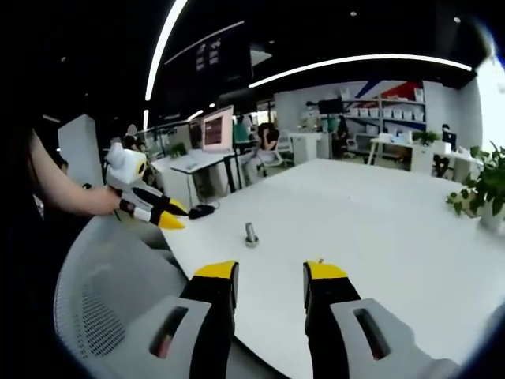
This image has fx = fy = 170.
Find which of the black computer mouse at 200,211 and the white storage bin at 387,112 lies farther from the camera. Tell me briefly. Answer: Farther: the white storage bin
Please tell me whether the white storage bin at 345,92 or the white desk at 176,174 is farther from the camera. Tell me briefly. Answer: The more distant is the white storage bin.
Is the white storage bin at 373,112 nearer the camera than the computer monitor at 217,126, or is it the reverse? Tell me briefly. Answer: The computer monitor sits closer.
